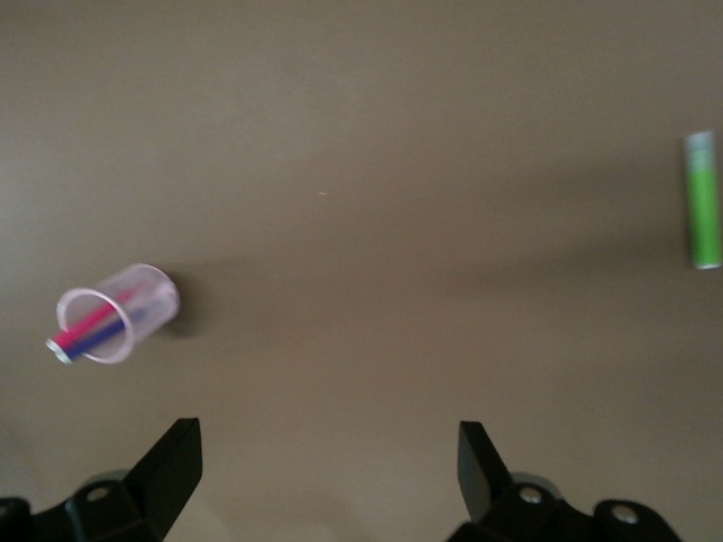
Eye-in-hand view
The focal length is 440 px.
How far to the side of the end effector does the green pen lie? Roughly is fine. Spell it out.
Right thirty-four centimetres.
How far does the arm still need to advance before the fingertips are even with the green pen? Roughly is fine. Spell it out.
Twenty-six centimetres.
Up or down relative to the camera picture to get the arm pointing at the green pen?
Up.
